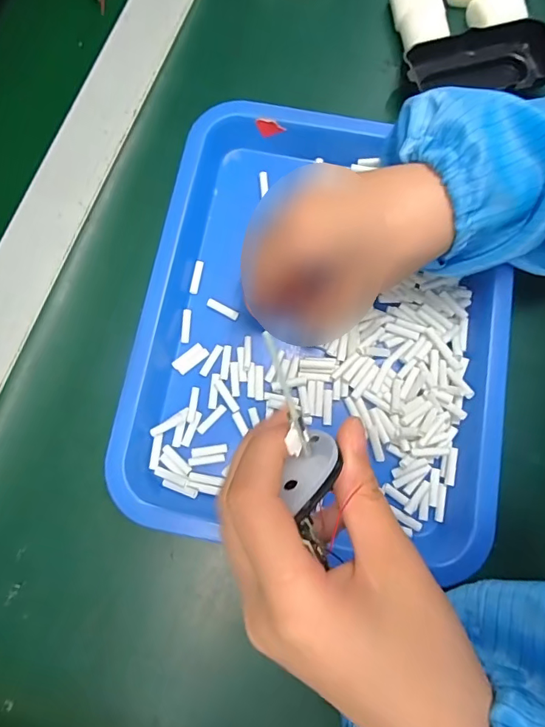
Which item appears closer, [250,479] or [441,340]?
[250,479]

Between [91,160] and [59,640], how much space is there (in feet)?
1.040

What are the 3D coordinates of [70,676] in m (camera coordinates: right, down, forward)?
(-0.117, 0.179, 0.275)

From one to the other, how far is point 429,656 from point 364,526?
0.042 metres

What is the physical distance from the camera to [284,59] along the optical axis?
1.202 ft

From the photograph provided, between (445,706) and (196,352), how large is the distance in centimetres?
21.5

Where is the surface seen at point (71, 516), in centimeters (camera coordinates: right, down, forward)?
(-12.5, 9.4, 28.8)

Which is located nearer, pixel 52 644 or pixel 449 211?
pixel 449 211

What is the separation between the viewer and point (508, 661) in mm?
197

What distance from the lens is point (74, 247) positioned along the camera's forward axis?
1.026 ft

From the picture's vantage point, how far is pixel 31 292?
311mm

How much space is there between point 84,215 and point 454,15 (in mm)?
336

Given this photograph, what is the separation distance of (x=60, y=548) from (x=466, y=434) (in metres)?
0.258

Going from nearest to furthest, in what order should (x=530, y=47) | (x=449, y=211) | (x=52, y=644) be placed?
(x=449, y=211) → (x=52, y=644) → (x=530, y=47)

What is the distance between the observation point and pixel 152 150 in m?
0.331

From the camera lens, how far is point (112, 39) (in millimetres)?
345

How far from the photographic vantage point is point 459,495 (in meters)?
0.286

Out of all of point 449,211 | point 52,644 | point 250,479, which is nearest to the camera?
point 250,479

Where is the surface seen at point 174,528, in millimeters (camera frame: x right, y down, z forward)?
(-55, 91, 264)

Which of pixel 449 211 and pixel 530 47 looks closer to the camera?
pixel 449 211

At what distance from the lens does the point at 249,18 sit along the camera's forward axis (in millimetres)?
364

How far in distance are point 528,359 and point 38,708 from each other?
0.368 m

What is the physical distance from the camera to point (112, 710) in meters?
0.272
